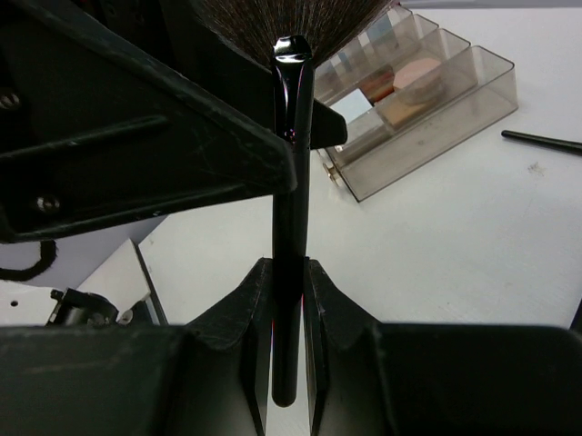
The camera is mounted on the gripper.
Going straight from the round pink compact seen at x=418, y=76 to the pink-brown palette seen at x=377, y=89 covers 4 in.
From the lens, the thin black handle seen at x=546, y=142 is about 15 in away.
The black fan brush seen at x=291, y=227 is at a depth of 5 in.
